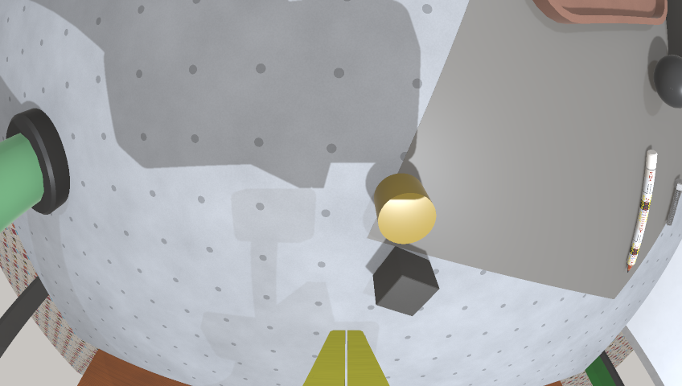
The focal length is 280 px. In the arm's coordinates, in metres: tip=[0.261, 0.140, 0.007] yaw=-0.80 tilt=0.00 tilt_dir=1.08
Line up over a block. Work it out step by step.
Block: pixel (404, 282)
Going straight down, the gripper lands at: (346, 225)
Gap right in the image ~ 0.031 m
Gap up in the image ~ -0.020 m
Image right, in the arm's axes = (cos(yaw), sin(yaw)) = (cos(-0.80), sin(-0.80)) = (0.697, -0.717)
Image up, in the arm's axes = (-sin(yaw), cos(yaw)) = (0.717, 0.697)
Move = gap right * image right + gap up * image up = 0.031 * (0.697, -0.717) + (-0.020) * (0.717, 0.697) = (0.007, -0.036) m
New position = tip + move = (0.261, 0.140) + (0.007, -0.036) = (0.268, 0.104) m
Distance to move = sqrt(0.007**2 + (-0.036)**2) = 0.037 m
Already lined up (within 0.02 m)? 0.037 >= 0.02, so no
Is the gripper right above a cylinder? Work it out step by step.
Cylinder: pixel (404, 209)
Going straight down, the gripper lands at: (346, 225)
Gap right in the image ~ 0.026 m
Gap up in the image ~ 0.024 m
Image right, in the arm's axes = (cos(yaw), sin(yaw)) = (cos(-0.80), sin(-0.80)) = (0.697, -0.717)
Image up, in the arm's axes = (-sin(yaw), cos(yaw)) = (0.717, 0.697)
Move = gap right * image right + gap up * image up = 0.026 * (0.697, -0.717) + 0.024 * (0.717, 0.697) = (0.035, -0.002) m
New position = tip + move = (0.261, 0.140) + (0.035, -0.002) = (0.296, 0.138) m
Distance to move = sqrt(0.035**2 + (-0.002)**2) = 0.035 m
Lined up (within 0.02 m)? 0.035 >= 0.02, so no
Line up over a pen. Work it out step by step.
Pen: pixel (643, 207)
Going straight down, the gripper lands at: (346, 225)
Gap right in the image ~ 0.263 m
Gap up in the image ~ 0.011 m
Image right, in the arm's axes = (cos(yaw), sin(yaw)) = (cos(-0.80), sin(-0.80)) = (0.697, -0.717)
Image up, in the arm's axes = (-sin(yaw), cos(yaw)) = (0.717, 0.697)
Move = gap right * image right + gap up * image up = 0.263 * (0.697, -0.717) + 0.011 * (0.717, 0.697) = (0.191, -0.181) m
New position = tip + move = (0.261, 0.140) + (0.191, -0.181) = (0.452, -0.041) m
Distance to move = sqrt(0.191**2 + (-0.181)**2) = 0.263 m
Already lined up (within 0.02 m)? 0.263 >= 0.02, so no
